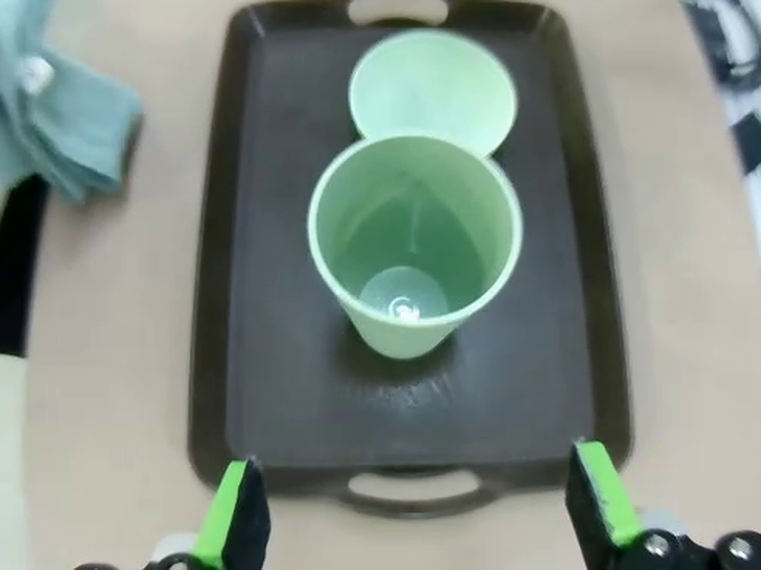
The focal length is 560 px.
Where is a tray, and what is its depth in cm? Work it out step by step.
Pixel: (291, 391)
Edge pixels: (200, 247), (608, 247)
Span in the image = 608 − 200 = 408 px
Physical span ≈ 28.6 cm
Depth = focal length × physical span / span in the image = 560 × 28.6 / 408 = 39.3 cm
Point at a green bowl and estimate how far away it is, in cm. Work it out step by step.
Pixel: (432, 82)
Edge pixels: (351, 75), (516, 102)
Span in the image = √((516 − 351)² + (102 − 75)²) = 167 px
Physical span ≈ 11.6 cm
Depth = focal length × physical span / span in the image = 560 × 11.6 / 167 = 38.9 cm
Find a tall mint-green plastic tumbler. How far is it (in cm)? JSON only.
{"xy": [415, 221], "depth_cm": 31.5}
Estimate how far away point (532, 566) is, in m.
0.336
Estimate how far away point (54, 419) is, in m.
0.358
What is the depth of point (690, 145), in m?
0.429
